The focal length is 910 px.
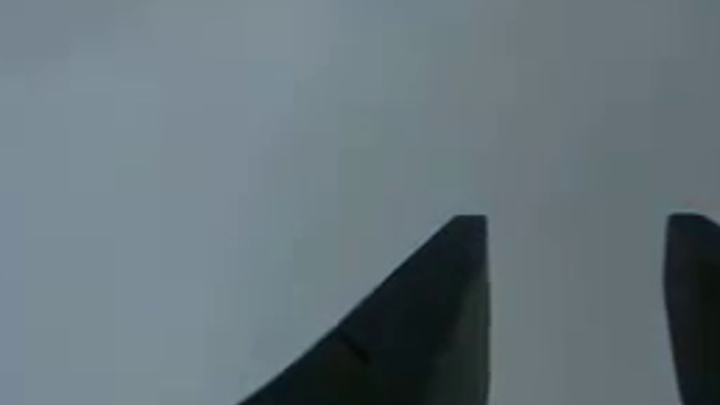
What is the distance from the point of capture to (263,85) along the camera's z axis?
381mm

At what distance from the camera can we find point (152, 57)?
1.271 ft

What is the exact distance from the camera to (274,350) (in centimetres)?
33.3

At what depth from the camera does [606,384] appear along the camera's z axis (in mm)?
326

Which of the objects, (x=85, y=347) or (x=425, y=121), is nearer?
(x=85, y=347)

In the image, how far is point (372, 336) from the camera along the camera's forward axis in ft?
0.25

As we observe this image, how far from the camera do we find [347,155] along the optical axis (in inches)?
14.47

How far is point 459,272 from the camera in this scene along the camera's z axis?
8.9cm

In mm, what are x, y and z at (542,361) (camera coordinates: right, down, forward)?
(67, 57, 330)

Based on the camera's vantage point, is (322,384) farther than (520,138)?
No

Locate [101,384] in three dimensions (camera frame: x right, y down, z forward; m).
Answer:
(-0.084, 0.060, 0.329)

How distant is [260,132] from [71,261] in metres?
0.08

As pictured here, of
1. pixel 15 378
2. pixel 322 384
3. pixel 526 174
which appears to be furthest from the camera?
pixel 526 174

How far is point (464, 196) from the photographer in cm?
35.9

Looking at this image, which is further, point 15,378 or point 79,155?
point 79,155

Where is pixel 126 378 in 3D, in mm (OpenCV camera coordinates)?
(-76, 58, 330)

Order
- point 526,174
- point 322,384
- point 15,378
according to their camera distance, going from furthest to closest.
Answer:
point 526,174, point 15,378, point 322,384

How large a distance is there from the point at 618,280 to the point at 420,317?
28.0 centimetres

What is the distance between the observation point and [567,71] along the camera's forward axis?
386 millimetres

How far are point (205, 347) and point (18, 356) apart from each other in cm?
6.1

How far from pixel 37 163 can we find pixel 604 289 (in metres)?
0.22

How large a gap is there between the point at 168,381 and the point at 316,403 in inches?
10.75
